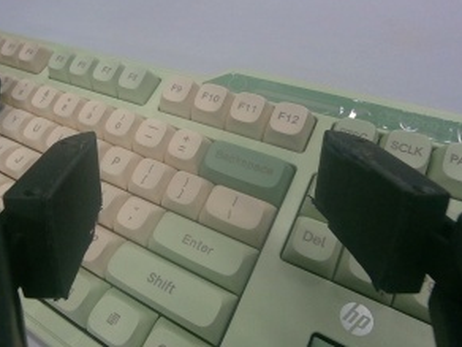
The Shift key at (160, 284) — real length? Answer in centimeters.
4.8 centimeters
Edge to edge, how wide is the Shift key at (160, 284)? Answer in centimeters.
1.6 centimeters
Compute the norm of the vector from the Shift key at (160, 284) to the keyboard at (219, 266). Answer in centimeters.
2.2 centimeters
